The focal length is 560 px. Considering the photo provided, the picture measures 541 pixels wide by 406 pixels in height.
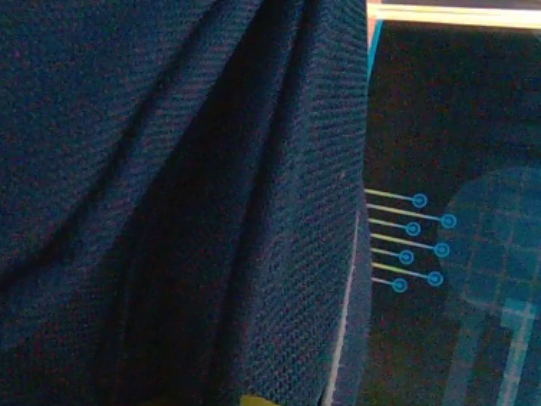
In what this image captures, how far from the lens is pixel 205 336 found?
80 millimetres

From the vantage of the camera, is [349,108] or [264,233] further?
[349,108]

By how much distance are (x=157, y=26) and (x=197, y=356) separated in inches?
1.87

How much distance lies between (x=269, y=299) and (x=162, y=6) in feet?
0.153

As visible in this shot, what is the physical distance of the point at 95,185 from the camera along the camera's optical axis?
0.073m

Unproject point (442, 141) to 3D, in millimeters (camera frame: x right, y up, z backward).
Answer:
(215, 77, -735)

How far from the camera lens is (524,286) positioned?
68.8cm

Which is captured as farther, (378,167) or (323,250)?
(378,167)

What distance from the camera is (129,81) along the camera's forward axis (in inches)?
2.94

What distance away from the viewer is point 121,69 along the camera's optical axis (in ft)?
0.242

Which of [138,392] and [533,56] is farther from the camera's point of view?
[533,56]

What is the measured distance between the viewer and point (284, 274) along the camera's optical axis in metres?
0.094

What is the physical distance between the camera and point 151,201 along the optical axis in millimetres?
88

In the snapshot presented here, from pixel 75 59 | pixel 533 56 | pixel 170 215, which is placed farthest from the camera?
pixel 533 56

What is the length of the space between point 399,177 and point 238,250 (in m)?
0.688

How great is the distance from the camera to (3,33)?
6.3cm

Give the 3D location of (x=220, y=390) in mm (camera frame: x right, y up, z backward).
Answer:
(-7, -26, -76)

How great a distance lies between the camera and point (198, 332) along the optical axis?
81 millimetres

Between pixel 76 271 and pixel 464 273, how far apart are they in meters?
0.695

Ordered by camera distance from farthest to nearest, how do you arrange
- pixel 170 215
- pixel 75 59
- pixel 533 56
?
pixel 533 56 > pixel 170 215 > pixel 75 59

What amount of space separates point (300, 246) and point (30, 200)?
0.048 m

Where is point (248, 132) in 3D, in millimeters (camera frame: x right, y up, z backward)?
(-3, 11, -86)

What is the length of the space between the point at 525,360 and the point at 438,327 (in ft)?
0.331
